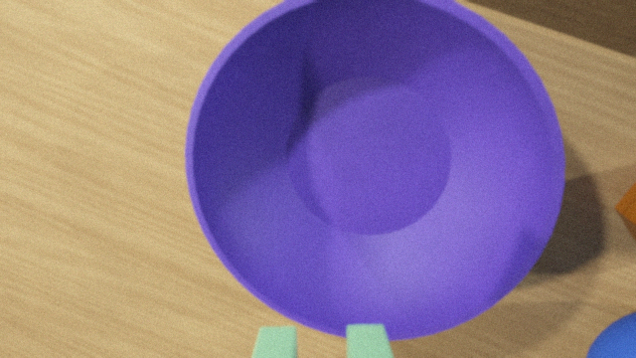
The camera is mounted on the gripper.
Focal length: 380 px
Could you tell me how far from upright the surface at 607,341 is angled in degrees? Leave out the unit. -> 16
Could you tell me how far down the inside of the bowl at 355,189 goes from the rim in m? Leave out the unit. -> 0.027
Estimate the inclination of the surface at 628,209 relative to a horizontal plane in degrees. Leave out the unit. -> 90
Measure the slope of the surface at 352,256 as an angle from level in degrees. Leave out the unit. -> 41
